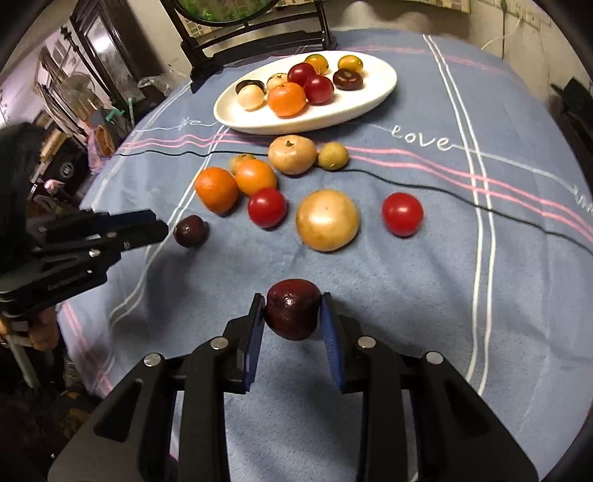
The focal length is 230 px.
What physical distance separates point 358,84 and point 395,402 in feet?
1.060

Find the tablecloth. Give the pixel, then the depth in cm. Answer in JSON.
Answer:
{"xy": [463, 259], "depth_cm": 13.2}

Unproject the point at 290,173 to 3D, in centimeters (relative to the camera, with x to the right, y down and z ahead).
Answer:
(-0.3, -6.3, 20.3)

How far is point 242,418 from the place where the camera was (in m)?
0.123

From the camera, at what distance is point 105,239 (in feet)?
0.351

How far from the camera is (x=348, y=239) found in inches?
6.11

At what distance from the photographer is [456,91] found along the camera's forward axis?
0.202 metres

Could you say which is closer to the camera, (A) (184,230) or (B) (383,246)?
(B) (383,246)

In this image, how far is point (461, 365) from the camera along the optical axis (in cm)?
10.0

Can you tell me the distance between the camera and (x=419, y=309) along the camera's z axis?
12.9cm

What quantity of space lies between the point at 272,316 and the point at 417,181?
15.6 cm

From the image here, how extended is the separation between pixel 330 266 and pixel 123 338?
0.226 metres

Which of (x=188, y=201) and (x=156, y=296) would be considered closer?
(x=156, y=296)

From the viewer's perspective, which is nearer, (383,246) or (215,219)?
(383,246)

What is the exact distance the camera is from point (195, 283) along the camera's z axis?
186 mm

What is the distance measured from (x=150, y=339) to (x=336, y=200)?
205mm

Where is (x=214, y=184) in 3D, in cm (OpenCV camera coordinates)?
(-7.0, -5.1, 18.8)

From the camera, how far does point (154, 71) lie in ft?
3.369
